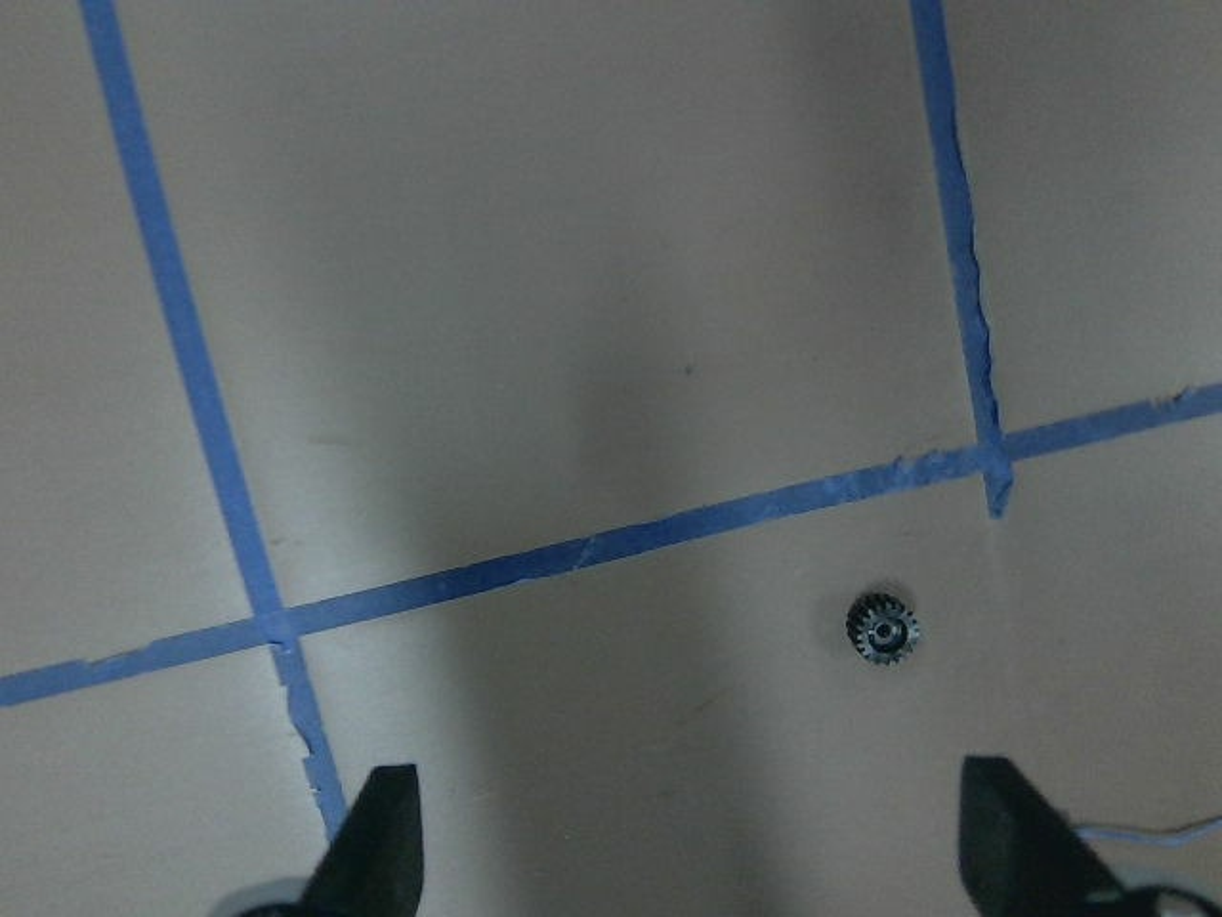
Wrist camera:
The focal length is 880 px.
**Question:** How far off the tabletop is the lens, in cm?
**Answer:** 25.8 cm

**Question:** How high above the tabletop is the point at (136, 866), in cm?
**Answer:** 0.0 cm

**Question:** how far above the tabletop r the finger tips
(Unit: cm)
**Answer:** 11.1 cm

